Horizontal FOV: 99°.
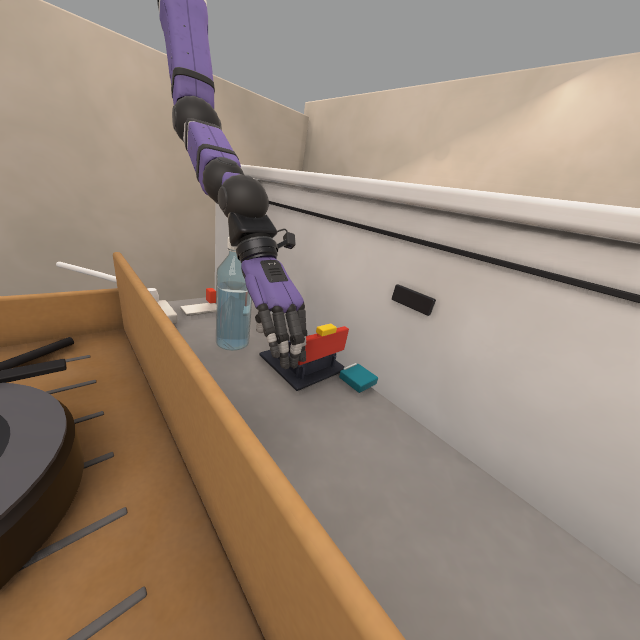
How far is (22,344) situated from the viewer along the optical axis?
451 mm

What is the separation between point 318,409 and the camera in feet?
1.454

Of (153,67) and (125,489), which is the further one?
(153,67)

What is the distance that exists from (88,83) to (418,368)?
2.065m

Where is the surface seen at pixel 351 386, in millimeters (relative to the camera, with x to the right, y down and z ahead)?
(59, 125, 508)

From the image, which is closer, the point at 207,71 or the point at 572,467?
the point at 572,467

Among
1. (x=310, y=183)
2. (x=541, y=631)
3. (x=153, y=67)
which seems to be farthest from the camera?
(x=153, y=67)

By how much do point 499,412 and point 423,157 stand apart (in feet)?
5.210

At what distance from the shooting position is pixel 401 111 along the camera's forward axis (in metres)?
1.644

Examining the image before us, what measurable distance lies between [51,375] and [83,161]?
1688mm

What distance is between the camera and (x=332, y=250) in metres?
0.769

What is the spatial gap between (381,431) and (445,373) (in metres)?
0.245

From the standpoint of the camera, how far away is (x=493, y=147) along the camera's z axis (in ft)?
4.394

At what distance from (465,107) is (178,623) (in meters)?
1.984

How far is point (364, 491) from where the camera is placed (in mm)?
330

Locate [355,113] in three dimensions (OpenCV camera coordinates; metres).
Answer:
(0.247, -1.439, 1.881)

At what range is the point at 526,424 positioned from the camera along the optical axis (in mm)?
488

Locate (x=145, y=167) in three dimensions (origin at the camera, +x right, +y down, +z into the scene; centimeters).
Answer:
(-107.2, -93.7, 165.7)

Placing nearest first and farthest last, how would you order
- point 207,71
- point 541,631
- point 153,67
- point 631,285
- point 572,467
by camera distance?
point 541,631, point 631,285, point 572,467, point 207,71, point 153,67

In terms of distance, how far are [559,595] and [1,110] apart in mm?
2312

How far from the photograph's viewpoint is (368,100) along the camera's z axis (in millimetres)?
1792

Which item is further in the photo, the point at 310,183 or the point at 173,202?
the point at 173,202

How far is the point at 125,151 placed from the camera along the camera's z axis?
156.8 cm
